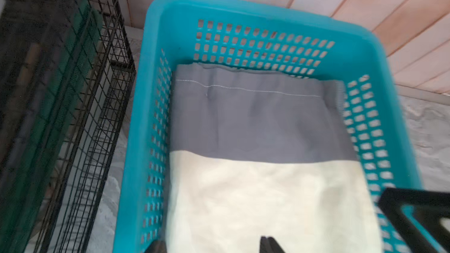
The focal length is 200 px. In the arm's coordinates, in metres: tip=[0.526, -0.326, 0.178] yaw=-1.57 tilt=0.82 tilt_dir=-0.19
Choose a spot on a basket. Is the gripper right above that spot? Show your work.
Basket: pixel (218, 30)
Going straight down, the gripper lands at: (194, 225)
Offset right in the image ≈ 0.017 m
Offset up in the image ≈ 0.174 m
Image right, in the arm's axes = (cos(yaw), sin(yaw)) = (cos(-1.57), sin(-1.57)) = (0.001, -1.000)
Image up, in the arm's axes = (-sin(yaw), cos(yaw)) = (1.000, 0.001)
Move = offset right × image right + offset up × image up = 0.017 × (0.001, -1.000) + 0.174 × (1.000, 0.001) = (0.174, -0.017) m
Goal = tip + move = (0.526, -0.326) + (0.174, -0.017) = (0.700, -0.343) m
Distance to move = √(0.174² + (-0.017)²) = 0.175 m
Lined up (within 0.02 m)? 0.175 ≥ 0.02, so no
